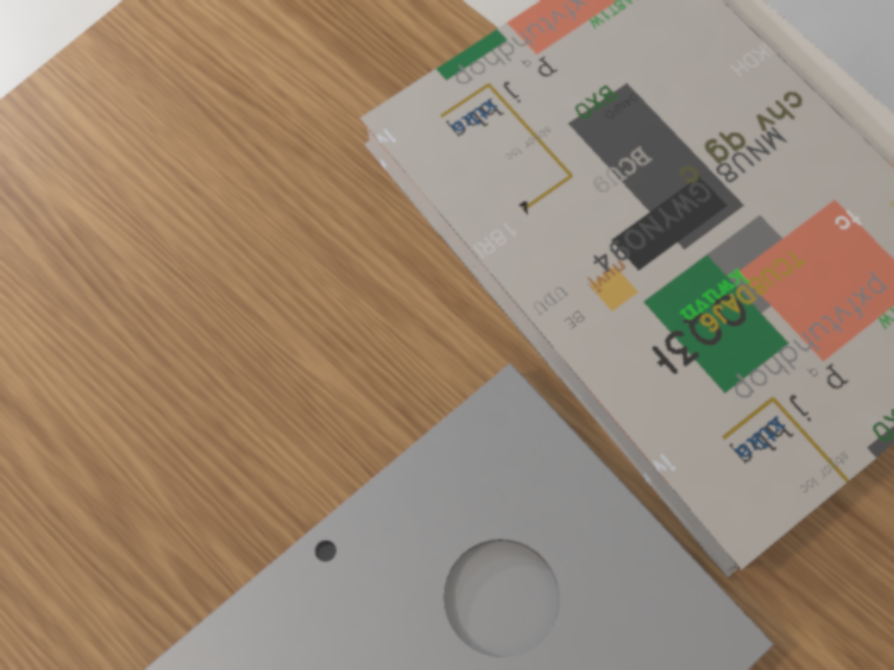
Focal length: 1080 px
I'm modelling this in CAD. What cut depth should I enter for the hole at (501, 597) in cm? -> 0.5 centimeters
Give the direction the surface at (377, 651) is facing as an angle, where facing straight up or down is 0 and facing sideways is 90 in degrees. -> 0°
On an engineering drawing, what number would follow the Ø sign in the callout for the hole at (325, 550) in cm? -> 0.7 centimeters
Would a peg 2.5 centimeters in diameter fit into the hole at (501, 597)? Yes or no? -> yes
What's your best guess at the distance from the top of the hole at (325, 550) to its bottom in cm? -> 0.9 centimeters
